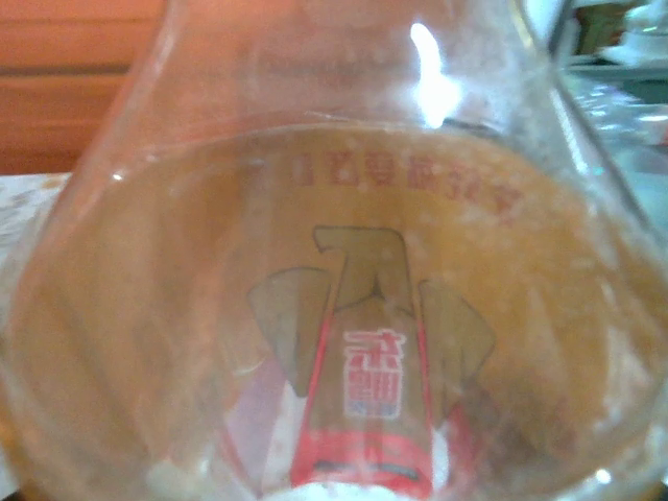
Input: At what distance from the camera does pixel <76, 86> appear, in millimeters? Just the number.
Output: 546
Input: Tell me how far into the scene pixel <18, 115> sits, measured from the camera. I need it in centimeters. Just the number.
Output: 55.5
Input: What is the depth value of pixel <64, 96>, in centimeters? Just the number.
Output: 55.0
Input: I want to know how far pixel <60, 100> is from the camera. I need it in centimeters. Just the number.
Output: 55.2
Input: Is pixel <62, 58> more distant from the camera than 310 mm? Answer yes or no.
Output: yes
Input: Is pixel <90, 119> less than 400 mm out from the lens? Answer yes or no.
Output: no
